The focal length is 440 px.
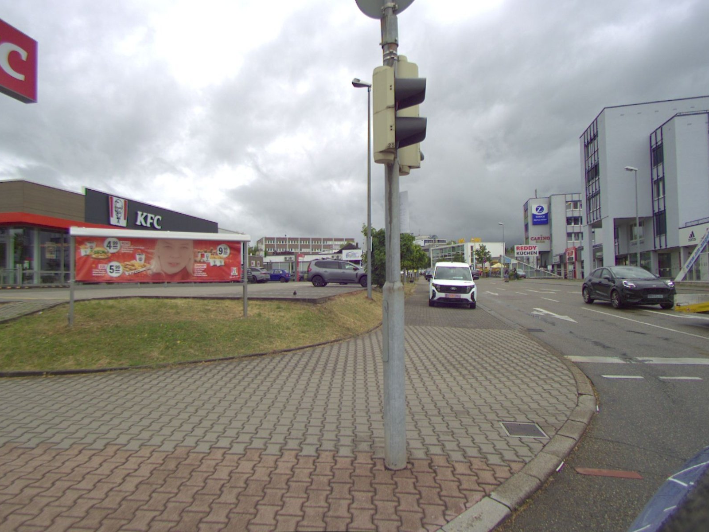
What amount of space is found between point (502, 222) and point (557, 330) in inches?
2579

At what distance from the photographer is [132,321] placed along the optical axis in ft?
25.9

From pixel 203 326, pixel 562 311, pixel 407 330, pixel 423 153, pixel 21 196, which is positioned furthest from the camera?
pixel 21 196

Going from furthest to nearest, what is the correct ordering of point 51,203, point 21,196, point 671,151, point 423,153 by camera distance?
1. point 671,151
2. point 51,203
3. point 21,196
4. point 423,153

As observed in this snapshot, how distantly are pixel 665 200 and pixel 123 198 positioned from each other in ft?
152

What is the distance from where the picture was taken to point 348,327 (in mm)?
9621

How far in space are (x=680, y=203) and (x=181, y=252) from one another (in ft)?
145

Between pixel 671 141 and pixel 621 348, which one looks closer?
pixel 621 348

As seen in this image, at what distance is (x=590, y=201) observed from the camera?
5194 centimetres

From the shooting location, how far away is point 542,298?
2154 cm

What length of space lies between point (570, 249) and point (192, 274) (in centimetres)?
8036

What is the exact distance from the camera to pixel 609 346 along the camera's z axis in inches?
333

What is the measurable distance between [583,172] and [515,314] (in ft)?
157

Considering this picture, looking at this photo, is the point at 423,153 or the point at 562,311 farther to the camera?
the point at 562,311

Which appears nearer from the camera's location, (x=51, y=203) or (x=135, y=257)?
(x=135, y=257)

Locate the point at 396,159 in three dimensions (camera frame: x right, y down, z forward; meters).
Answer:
(0.31, -0.75, 3.24)

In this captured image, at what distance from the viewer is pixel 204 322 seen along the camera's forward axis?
803cm

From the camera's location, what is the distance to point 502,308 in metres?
16.7

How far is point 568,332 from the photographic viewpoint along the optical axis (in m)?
10.2

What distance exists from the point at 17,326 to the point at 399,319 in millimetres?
8369

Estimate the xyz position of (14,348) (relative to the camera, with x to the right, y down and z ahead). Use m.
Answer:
(-5.10, 1.19, 6.32)

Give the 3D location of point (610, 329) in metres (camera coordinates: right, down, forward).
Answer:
(5.93, 1.41, 10.60)

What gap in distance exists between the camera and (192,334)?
7319 mm
